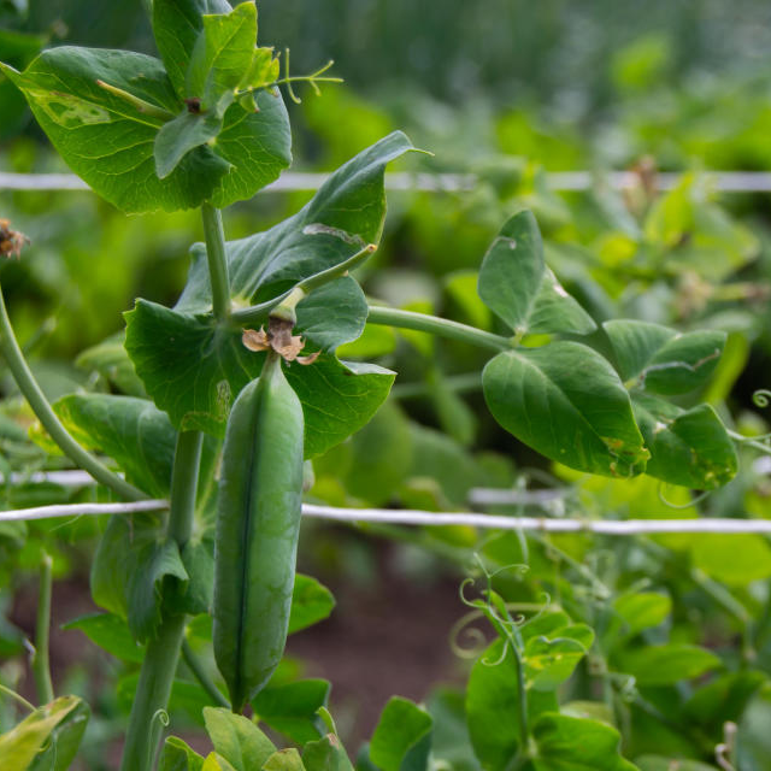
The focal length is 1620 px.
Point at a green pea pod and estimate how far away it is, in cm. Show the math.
Pixel: (257, 531)
Edges: (237, 710), (271, 353)
Span in pixels = √((271 − 237)² + (710 − 353)²) = 359 px
Physical span ≈ 8.0 cm
Distance = focal length × physical span ÷ span in pixels = 1620 × 8.0 ÷ 359 = 36.1 cm
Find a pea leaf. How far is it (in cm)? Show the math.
Pixel: (135, 133)
Edges: (0, 65), (277, 174)
Span in pixels = √((277 − 0)² + (174 − 65)²) = 298 px
Physical span ≈ 7.1 cm
Distance = focal length × physical span ÷ span in pixels = 1620 × 7.1 ÷ 298 = 38.6 cm
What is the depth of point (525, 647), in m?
0.447
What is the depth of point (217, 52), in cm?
36.8
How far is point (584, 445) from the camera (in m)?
0.410
